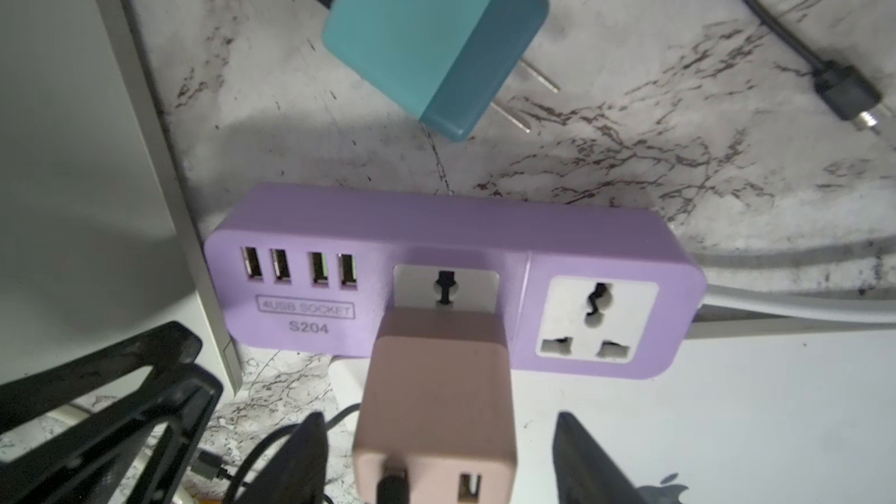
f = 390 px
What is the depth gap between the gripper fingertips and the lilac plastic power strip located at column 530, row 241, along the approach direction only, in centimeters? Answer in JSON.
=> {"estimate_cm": 4.2}
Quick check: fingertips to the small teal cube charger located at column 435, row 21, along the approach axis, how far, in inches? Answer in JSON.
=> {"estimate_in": 1.6}
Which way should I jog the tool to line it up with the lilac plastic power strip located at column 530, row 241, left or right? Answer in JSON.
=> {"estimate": "right"}
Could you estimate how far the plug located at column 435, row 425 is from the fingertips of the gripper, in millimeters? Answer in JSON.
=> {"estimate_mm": 5}
